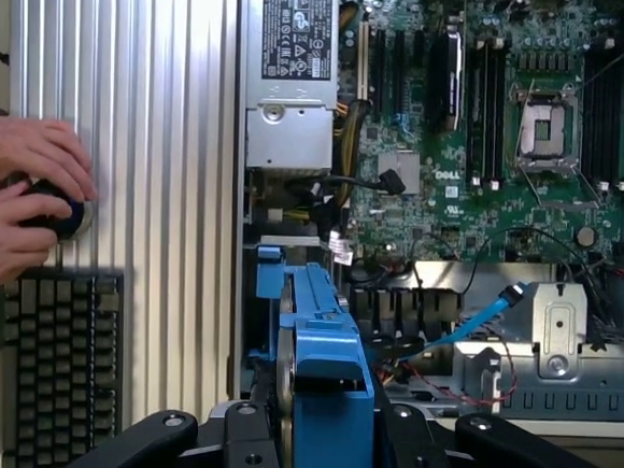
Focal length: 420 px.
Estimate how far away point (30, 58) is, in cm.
47.9
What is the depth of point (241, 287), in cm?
31.0
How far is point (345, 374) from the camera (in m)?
0.10
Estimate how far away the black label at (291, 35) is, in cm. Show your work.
True span ≈ 5.0 cm
Opposite edges: (262, 35), (331, 36)
Span in pixels = √((331 − 262)² + (36 − 35)²) = 69 px
Distance from the camera = focal length × true span / span in pixels = 420 × 5.0 / 69 = 30.4 cm
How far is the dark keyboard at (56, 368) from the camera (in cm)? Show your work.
True span ≈ 12.0 cm
Opposite edges: (5, 368), (119, 369)
Span in pixels = √((119 − 5)² + (369 − 368)²) = 114 px
Distance from the camera = focal length × true span / span in pixels = 420 × 12.0 / 114 = 44.2 cm
